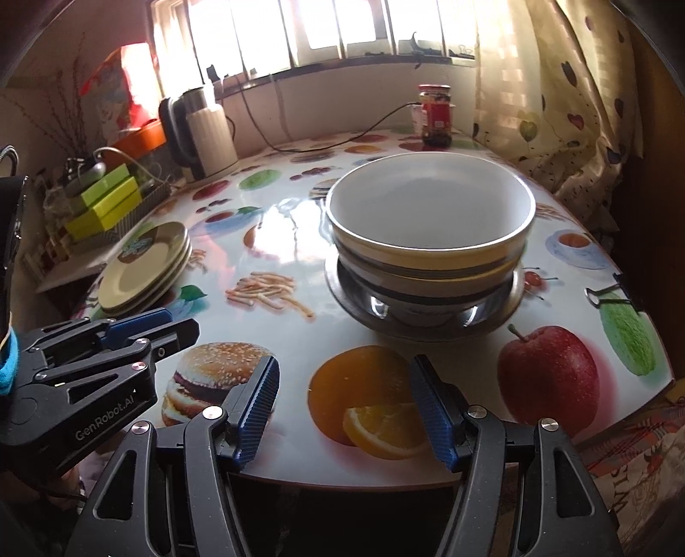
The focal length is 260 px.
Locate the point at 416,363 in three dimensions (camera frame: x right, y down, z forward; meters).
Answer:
(0.032, 0.031, 0.106)

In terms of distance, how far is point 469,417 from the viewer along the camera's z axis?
0.071 m

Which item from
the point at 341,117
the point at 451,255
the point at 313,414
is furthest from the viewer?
the point at 341,117

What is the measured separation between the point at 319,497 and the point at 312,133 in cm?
78.6

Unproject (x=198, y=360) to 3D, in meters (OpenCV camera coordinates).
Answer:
(-0.110, 0.053, 0.175)

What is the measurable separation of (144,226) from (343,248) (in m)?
0.514

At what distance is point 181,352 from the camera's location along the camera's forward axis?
0.599 feet

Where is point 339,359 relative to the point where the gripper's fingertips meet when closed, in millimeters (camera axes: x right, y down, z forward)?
(-2, 6, 33)

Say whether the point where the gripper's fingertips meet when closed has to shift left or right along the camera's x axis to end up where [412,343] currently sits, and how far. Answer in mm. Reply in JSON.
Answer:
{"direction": "right", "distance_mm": 44}

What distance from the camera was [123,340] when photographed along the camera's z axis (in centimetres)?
12.4

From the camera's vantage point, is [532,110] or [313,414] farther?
[532,110]

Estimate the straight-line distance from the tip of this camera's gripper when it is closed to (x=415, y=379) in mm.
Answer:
39

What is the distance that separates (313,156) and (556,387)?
0.550m

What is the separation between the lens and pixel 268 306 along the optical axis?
0.674 feet

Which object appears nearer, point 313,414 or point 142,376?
point 142,376

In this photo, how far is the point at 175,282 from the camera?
25.5 cm

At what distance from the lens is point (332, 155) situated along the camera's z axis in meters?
0.479

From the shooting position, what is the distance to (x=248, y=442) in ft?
0.235

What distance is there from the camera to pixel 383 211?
0.162m

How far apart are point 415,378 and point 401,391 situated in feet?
0.128

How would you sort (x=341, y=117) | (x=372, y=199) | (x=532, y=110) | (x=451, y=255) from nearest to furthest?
(x=451, y=255)
(x=372, y=199)
(x=532, y=110)
(x=341, y=117)

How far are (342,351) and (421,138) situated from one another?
50.7 centimetres

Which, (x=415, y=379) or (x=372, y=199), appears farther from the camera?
(x=372, y=199)

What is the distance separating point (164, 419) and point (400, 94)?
31.59 inches

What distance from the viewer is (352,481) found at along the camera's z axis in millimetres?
108

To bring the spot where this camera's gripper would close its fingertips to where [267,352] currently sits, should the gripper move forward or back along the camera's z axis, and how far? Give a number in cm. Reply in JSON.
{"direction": "forward", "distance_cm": 4.5}

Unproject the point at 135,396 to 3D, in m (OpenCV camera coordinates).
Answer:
(-0.080, 0.041, 0.073)
